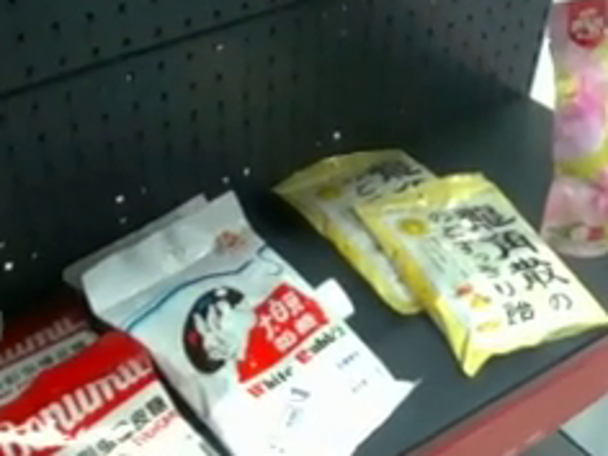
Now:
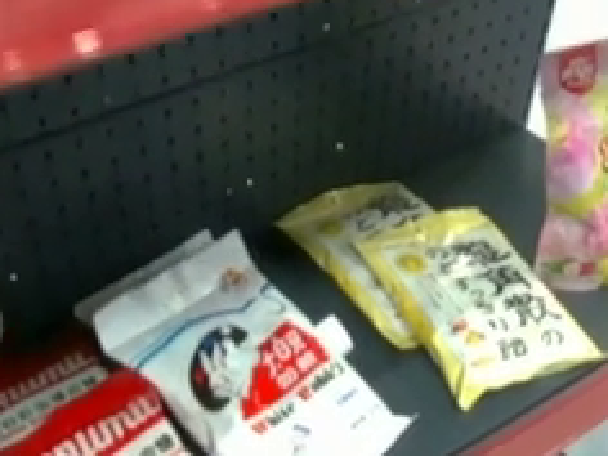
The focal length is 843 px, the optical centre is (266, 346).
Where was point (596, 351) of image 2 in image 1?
[605, 316]
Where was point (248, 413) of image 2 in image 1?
[244, 376]
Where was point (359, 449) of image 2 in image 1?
[360, 414]
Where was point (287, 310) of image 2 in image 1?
[284, 272]
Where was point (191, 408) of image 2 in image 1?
[185, 371]
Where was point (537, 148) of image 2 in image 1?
[541, 115]
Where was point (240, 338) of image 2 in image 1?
[236, 300]
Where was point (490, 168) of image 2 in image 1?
[493, 136]
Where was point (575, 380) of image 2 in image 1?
[584, 345]
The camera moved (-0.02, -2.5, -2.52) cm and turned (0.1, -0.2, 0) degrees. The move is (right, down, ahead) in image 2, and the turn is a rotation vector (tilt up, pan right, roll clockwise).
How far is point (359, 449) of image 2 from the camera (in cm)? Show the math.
Same point in image 1: (360, 414)
Lens distortion: small
With the camera's turn undone = (360, 414) rotated by (-0.1, 0.2, 0) degrees = (363, 416)
Disparity in y = 416 - 449 = -33 px
Pixels from centre = 416 - 346 = 70 px
Depth = (focal length * move down - pixels from centre * move ahead) / disparity = (843 * (-2.5) - 70 * (-2.52)) / (-33) = (-2107.5 - (-176.4)) / (-33) = -1931.1 / (-33) = 58.5 cm
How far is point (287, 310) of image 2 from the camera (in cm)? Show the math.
Same point in image 1: (284, 272)
Lens distortion: small
With the camera's turn undone = (284, 272) rotated by (-0.1, 0.2, 0) degrees = (287, 273)
Disparity in y = 273 - 310 = -37 px
Pixels from centre = 273 - 346 = -73 px
Depth = (focal length * move down - pixels from centre * move ahead) / disparity = (843 * (-2.5) - (-73) * (-2.52)) / (-37) = (-2107.5 - 183.96) / (-37) = -2291.46 / (-37) = 61.9 cm
